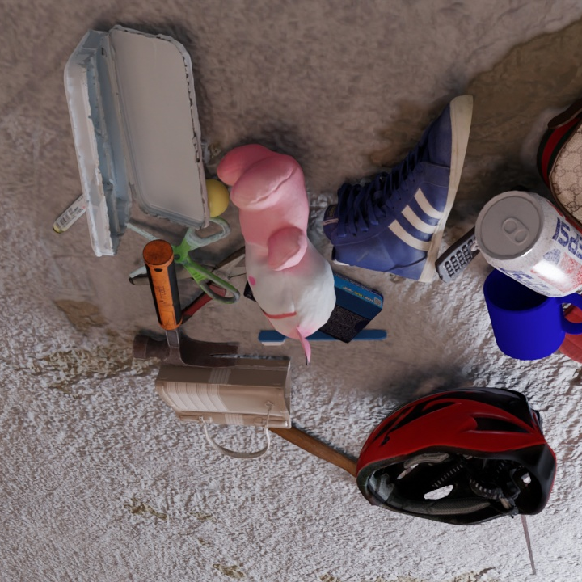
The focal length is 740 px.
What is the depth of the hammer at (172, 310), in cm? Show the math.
Edges: (165, 240), (166, 363)
True size parallel to the image plane ≈ 14.4 cm
Size in the image = √((166 - 165)² + (363 - 240)²) = 123 px
Distance from the camera = focal length × true size / size in the image = 740 × 14.4 / 123 = 86.6 cm
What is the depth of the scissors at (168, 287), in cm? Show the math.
Edges: (151, 240), (185, 321)
True size parallel to the image plane ≈ 10.6 cm
Size in the image = √((185 - 151)² + (321 - 240)²) = 88 px
Distance from the camera = focal length × true size / size in the image = 740 × 10.6 / 88 = 89.1 cm
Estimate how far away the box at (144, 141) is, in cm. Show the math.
Edges: (82, 39), (117, 249)
True size parallel to the image plane ≈ 20.1 cm
Size in the image = √((117 - 82)² + (249 - 39)²) = 213 px
Distance from the camera = focal length × true size / size in the image = 740 × 20.1 / 213 = 69.8 cm
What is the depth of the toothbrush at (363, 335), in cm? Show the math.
Edges: (257, 338), (387, 336)
True size parallel to the image plane ≈ 16.6 cm
Size in the image = √((387 - 257)² + (338 - 336)²) = 130 px
Distance from the camera = focal length × true size / size in the image = 740 × 16.6 / 130 = 94.5 cm
